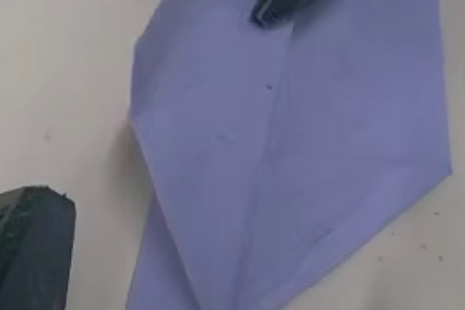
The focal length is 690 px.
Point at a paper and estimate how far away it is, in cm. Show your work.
Location: (289, 138)
Edges: (141, 147), (445, 176)
Size in the image = √((445 − 141)² + (176 − 147)²) = 305 px
Physical size ≈ 7.5 cm
Depth = focal length × physical size / size in the image = 690 × 7.5 / 305 = 17.0 cm
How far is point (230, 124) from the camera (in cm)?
17.3
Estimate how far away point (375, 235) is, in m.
0.161
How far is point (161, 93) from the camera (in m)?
0.172
